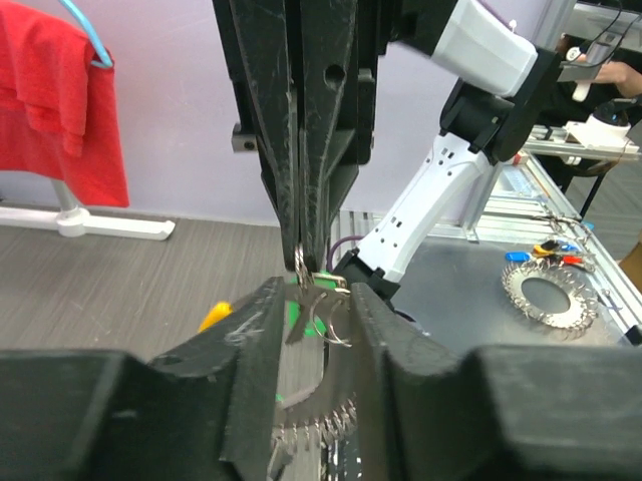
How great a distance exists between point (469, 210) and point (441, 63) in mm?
530

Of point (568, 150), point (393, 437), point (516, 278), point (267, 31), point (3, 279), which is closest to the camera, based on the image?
point (393, 437)

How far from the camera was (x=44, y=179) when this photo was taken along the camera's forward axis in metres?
0.76

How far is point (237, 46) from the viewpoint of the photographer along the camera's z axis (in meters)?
0.17

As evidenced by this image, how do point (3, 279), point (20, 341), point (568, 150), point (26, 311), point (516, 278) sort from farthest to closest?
point (568, 150) → point (516, 278) → point (3, 279) → point (26, 311) → point (20, 341)

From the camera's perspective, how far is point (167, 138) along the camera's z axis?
733 mm

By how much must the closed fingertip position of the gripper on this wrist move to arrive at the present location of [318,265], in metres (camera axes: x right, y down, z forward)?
(0.001, -0.007, 0.012)

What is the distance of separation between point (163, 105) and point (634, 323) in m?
0.91

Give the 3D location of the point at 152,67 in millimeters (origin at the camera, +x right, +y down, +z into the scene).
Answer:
(-281, -292, 651)

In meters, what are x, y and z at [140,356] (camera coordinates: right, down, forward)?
(-0.251, 0.159, 0.545)

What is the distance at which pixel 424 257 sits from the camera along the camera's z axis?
2.509 feet

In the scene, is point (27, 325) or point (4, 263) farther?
point (4, 263)

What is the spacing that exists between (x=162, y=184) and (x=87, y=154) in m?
0.26

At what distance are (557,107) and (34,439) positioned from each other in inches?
55.75

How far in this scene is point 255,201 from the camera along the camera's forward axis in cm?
82.4

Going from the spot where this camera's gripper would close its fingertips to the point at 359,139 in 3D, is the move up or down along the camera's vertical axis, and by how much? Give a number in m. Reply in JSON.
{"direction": "up", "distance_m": 0.070}

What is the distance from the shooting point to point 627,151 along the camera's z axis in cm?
116.7

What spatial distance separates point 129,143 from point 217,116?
0.18 m

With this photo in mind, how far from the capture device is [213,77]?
661mm

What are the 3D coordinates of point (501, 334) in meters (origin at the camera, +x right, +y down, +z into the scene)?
(0.294, 0.150, 0.637)

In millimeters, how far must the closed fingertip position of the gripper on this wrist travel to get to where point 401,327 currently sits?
57

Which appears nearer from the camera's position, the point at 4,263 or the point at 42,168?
the point at 42,168

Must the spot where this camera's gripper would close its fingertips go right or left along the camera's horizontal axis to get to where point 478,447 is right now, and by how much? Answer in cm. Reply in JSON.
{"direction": "right", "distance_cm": 1.6}

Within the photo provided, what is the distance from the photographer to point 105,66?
0.45 m

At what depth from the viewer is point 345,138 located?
0.19 m

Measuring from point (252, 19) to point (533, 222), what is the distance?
0.89 m

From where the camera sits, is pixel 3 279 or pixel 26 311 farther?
pixel 3 279
